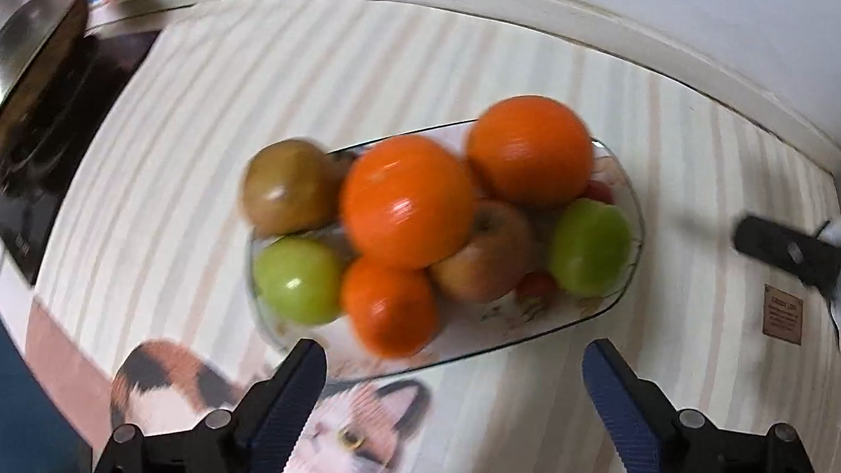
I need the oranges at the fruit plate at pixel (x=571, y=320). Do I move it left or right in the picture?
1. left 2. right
2. right
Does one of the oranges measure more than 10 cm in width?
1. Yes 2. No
2. No
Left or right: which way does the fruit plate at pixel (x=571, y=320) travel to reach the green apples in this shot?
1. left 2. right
1. left
